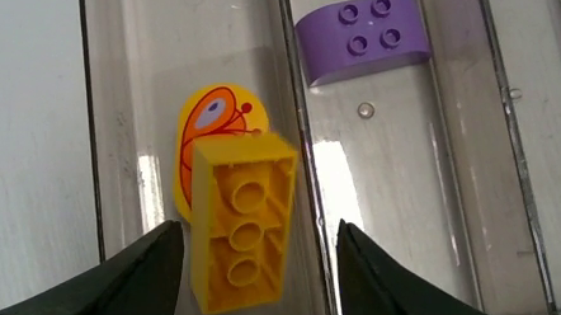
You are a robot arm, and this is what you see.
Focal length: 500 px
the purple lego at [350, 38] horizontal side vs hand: right
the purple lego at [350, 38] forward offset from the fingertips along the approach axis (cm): 11.3
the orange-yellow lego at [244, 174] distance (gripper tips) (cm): 3.0
